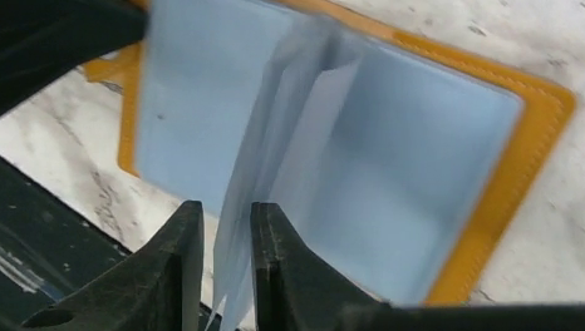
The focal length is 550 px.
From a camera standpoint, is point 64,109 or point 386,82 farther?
point 64,109

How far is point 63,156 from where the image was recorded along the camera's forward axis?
26.4 centimetres

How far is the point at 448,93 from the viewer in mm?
179

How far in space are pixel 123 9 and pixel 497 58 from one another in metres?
0.13

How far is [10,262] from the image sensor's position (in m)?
0.31

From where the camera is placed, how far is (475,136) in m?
0.18

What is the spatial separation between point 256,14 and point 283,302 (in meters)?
0.13

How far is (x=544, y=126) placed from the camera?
0.18m

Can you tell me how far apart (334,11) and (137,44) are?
7.8 centimetres

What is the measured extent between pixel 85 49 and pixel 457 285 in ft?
0.53

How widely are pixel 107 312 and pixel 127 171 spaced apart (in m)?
0.18

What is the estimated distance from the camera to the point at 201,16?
197 mm

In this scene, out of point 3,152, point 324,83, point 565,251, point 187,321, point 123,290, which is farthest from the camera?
point 3,152

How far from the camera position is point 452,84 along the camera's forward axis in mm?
177

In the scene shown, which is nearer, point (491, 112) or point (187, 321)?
point (187, 321)

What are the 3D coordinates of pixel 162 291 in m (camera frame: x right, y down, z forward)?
(-0.020, 0.020, 0.084)

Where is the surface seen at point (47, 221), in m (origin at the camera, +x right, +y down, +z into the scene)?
(-0.134, 0.031, 0.289)

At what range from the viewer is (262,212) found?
130 mm

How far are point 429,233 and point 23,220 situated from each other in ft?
0.73

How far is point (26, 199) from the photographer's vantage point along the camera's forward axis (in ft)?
0.94

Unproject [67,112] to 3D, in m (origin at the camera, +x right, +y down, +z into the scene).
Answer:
(-0.108, -0.025, 0.251)

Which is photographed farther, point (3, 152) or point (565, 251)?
point (3, 152)

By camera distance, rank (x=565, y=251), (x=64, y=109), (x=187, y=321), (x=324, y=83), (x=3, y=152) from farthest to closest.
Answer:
(x=3, y=152)
(x=64, y=109)
(x=565, y=251)
(x=324, y=83)
(x=187, y=321)
